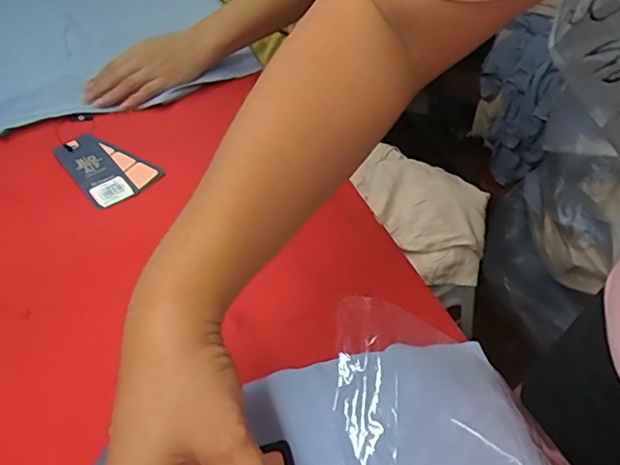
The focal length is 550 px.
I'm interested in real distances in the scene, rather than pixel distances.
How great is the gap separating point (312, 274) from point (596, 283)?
2.554ft

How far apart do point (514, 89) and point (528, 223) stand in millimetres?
314

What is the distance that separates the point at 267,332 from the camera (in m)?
0.438

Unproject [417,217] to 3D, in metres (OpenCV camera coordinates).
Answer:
(0.155, -0.021, 0.793)

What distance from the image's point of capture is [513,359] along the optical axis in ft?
4.583

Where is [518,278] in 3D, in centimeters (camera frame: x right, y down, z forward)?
(49.4, 11.0, 131.1)

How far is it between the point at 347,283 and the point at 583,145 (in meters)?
0.711

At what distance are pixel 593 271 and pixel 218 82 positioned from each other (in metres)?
0.778

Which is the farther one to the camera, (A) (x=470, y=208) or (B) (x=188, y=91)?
(A) (x=470, y=208)

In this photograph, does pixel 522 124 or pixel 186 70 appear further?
pixel 522 124

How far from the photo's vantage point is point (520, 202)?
1341 millimetres

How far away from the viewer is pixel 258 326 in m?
0.438

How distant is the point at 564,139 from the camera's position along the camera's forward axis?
104.2cm

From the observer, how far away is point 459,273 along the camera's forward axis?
79.0 centimetres

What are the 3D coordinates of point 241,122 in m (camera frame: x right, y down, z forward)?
(-0.039, -0.062, 0.312)

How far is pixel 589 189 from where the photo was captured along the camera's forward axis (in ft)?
3.260

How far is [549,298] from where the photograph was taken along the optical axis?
4.254ft

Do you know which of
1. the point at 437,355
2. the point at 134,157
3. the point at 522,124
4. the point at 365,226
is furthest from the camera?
the point at 522,124

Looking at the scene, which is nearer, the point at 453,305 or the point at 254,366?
the point at 254,366

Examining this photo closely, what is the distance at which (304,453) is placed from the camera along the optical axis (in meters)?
0.342

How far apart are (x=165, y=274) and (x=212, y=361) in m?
0.050

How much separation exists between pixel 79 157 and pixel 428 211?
46.9 cm

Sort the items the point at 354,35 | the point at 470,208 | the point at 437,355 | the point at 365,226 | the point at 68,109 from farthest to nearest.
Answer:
1. the point at 470,208
2. the point at 68,109
3. the point at 365,226
4. the point at 437,355
5. the point at 354,35
